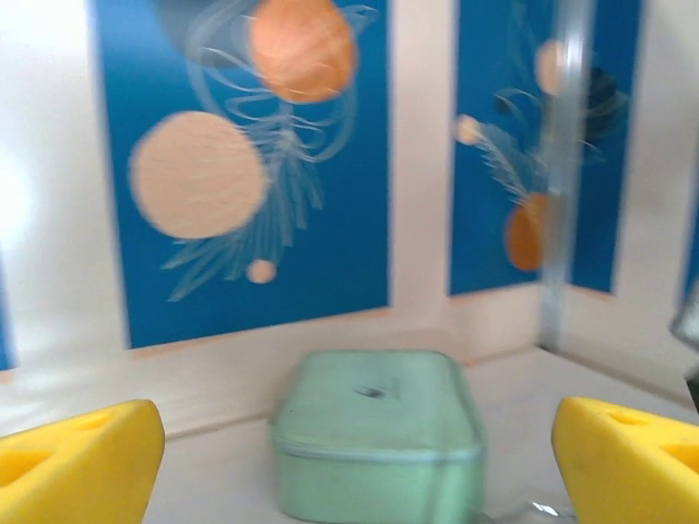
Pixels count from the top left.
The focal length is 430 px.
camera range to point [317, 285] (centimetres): 68.4
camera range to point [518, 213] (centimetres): 85.7
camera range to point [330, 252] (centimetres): 68.6
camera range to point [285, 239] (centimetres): 64.8
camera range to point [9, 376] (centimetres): 51.5
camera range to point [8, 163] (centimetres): 48.4
